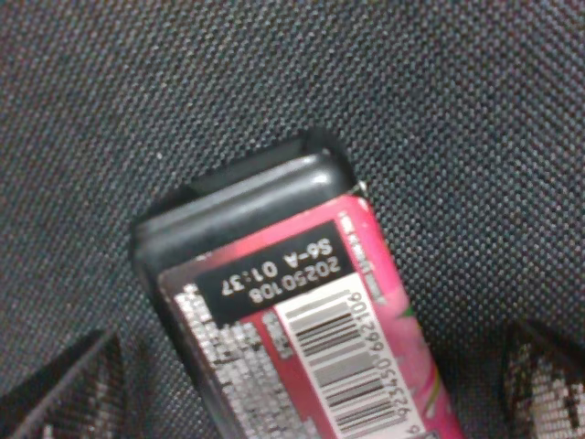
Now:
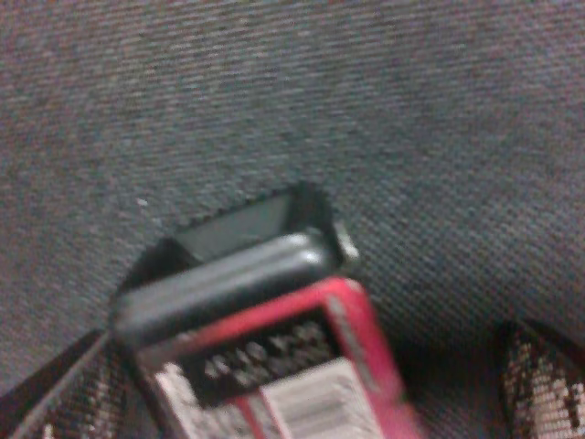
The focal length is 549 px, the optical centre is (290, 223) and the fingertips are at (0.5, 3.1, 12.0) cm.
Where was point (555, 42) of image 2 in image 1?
out of view
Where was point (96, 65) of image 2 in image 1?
[116, 20]
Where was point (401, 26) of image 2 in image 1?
out of view
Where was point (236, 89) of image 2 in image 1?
[249, 37]
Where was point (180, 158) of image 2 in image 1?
[196, 110]
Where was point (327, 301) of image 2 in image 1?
[338, 218]
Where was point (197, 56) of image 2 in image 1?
[212, 6]
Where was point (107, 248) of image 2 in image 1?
[125, 203]
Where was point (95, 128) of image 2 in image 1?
[114, 84]
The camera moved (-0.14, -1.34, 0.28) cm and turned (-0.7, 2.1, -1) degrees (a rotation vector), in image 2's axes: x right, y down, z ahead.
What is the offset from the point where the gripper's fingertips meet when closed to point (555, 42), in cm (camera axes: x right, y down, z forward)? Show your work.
In image 1: out of view, so can't triangulate
Estimated depth ≈ 10.7 cm
Right of the camera = (x − centre x) × depth / focal length = (555 − 290) × 10.7 / 549 = 5.2 cm
Down from the camera = (y − centre y) × depth / focal length = (42 − 223) × 10.7 / 549 = -3.5 cm
From the fingertips = (right, down, depth) − fingertips = (5.2, -3.5, 10.7) − (0.5, 3.1, 12.0) = (4.7, -6.6, -1.3) cm
Between the fingers? no
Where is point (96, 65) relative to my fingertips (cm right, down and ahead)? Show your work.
In image 1: (116, 20)
Lens distortion: small
With the camera's turn undone = (116, 20) rotated by (0.7, -2.1, 1) degrees = (96, 7)
Shift in y = 7 − 65 = -58 px
Pixels from centre = 7 − 223 = -216 px
Depth = (focal length × move down − pixels from centre × move ahead) / shift = (549 × (-1.34) − (-216) × 0.28) / (-58) = (-735.66 − (-60.48)) / (-58) = -675.18 / (-58) = 11.6 cm
Right of the camera = (x − centre x) × depth / focal length = (96 − 290) × 11.6 / 549 = -4.1 cm
Down from the camera = (y − centre y) × depth / focal length = (65 − 223) × 11.6 / 549 = -3.3 cm
From the fingertips = (right, down, depth) − fingertips = (-4.1, -3.3, 11.6) − (0.5, 3.1, 12.0) = (-4.6, -6.4, -0.4) cm
Between the fingers? no
